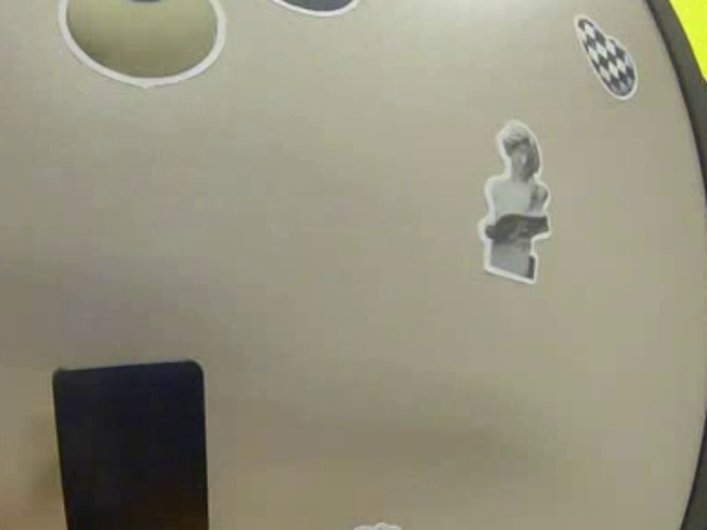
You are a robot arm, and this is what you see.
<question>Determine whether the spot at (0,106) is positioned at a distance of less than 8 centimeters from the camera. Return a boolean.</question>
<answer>false</answer>
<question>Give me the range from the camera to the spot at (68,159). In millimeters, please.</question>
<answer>133 millimeters</answer>
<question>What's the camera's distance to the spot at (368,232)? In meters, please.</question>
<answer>0.177 meters</answer>
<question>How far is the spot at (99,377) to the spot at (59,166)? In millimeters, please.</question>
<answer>69 millimeters</answer>
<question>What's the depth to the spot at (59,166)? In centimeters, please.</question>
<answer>13.1 centimeters</answer>
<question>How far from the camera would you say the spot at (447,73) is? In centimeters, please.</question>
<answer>20.6 centimeters</answer>
